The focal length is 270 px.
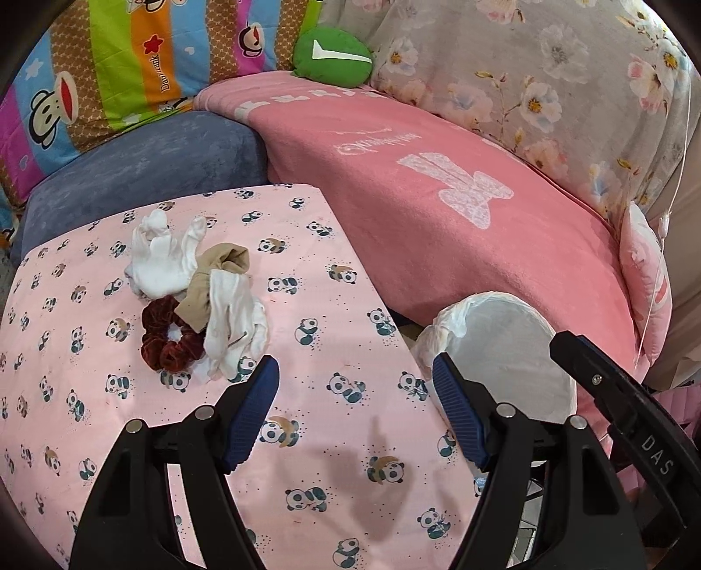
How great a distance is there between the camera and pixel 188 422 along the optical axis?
0.065m

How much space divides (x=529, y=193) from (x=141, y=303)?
83.4 centimetres

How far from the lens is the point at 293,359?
252mm

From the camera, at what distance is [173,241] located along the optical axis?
0.230m

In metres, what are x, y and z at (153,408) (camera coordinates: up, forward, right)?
(-0.115, 0.181, -0.192)

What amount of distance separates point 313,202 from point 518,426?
0.416m

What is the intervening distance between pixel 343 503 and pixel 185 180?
67.7 cm

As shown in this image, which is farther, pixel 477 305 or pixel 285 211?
pixel 285 211

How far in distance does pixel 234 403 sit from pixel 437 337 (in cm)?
24.6

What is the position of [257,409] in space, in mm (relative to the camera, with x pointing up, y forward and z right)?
(-47, 91, -38)

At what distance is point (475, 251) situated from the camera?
38.7 centimetres

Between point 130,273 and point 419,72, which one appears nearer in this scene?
point 130,273

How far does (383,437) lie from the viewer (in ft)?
0.723

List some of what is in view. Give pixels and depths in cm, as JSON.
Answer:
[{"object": "pink blanket", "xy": [438, 219], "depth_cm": 40.6}, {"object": "tan stocking", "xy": [195, 298], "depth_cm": 19.7}, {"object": "dark red velvet scrunchie", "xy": [168, 342], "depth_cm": 20.7}, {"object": "white glove", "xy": [164, 259], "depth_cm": 22.3}]

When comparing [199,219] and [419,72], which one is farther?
[419,72]

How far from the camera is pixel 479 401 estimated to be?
0.266ft

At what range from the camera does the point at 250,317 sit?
242mm

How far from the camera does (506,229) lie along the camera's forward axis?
427 mm
